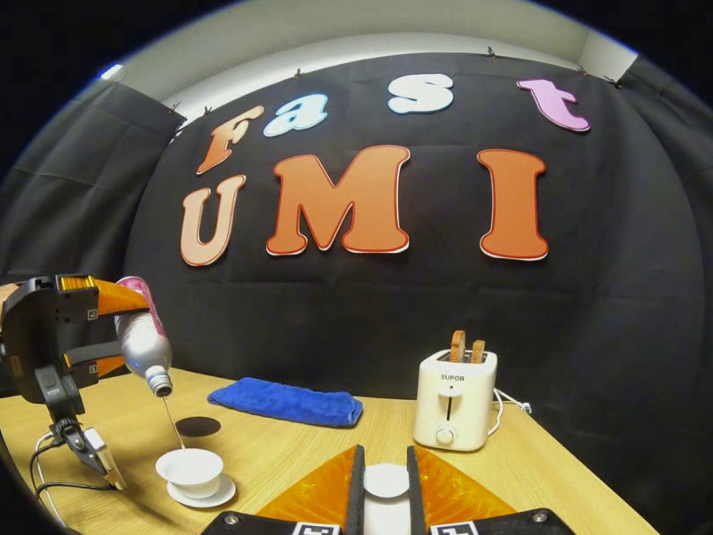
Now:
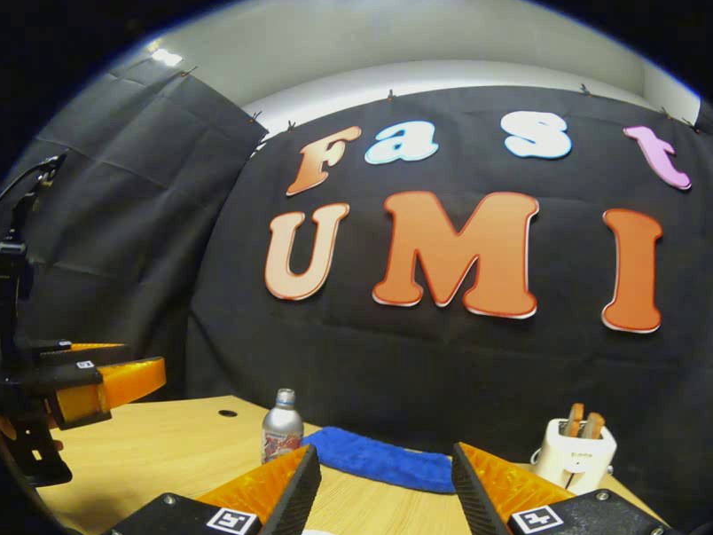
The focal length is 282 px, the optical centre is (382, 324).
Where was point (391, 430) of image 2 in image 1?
[297, 374]
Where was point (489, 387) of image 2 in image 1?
[376, 322]
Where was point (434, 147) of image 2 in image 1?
[324, 115]
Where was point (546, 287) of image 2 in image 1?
[420, 224]
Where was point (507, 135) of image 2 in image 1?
[392, 96]
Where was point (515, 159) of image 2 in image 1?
[395, 116]
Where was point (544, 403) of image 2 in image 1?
[433, 335]
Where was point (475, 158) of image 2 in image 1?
[358, 120]
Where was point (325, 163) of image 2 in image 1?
[229, 142]
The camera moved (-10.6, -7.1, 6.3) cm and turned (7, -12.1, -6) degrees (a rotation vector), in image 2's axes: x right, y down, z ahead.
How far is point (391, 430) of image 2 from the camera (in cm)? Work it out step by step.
Same point in image 1: (297, 374)
Lens distortion: too large to triangulate
Depth ≈ 61.2 cm
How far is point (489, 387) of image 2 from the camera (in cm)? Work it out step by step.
Same point in image 1: (376, 322)
Lens distortion: too large to triangulate
Depth ≈ 53.1 cm
